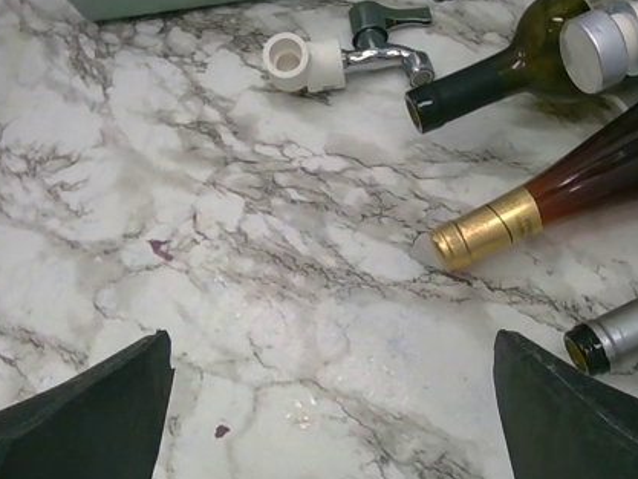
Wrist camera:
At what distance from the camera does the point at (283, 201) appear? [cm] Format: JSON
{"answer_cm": 44.4}

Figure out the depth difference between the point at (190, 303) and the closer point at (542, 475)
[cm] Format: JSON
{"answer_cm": 31.8}

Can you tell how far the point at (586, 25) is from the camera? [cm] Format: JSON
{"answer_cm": 24.5}

